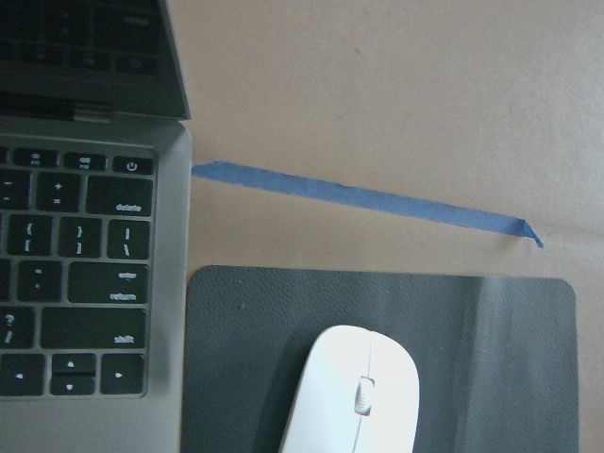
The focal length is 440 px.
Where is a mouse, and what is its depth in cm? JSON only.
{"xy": [355, 405], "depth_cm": 19.7}
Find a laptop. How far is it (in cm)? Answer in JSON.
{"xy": [95, 143], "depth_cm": 19.0}
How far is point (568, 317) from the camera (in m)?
0.241
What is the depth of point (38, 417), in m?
0.176
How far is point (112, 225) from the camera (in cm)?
18.8
